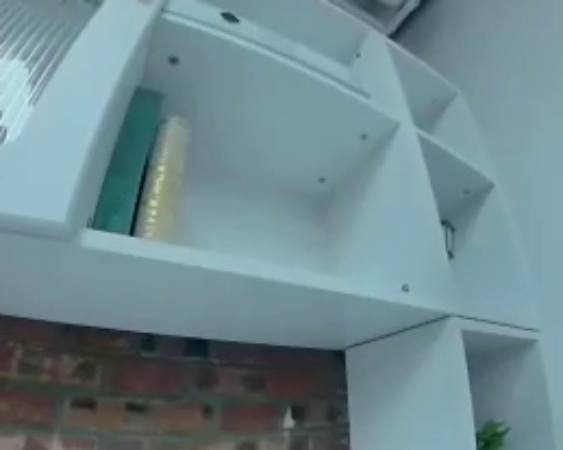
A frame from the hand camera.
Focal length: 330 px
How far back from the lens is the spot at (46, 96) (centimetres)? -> It's about 25.7 cm away.
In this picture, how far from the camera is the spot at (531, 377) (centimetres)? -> Around 46.0 cm.
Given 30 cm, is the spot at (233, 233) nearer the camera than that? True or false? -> false
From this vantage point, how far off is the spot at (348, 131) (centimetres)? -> I'd say 58.6 cm.
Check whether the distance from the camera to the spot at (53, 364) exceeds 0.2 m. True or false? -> true
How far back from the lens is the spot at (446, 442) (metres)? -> Close to 0.320 m.
